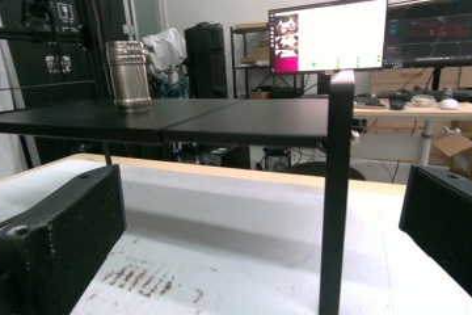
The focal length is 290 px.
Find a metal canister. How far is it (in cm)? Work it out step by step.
Position in the image: (125, 50)
Endpoints: (112, 78), (146, 74)
Size in the image = sqrt((146 - 112)**2 + (78 - 74)**2) = 34 px
True size ~ 3.7 cm
Depth = focal length * true size / size in the image = 290 * 3.7 / 34 = 31.6 cm
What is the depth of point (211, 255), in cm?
30.8
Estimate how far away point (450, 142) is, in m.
1.859
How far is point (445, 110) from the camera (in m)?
1.134
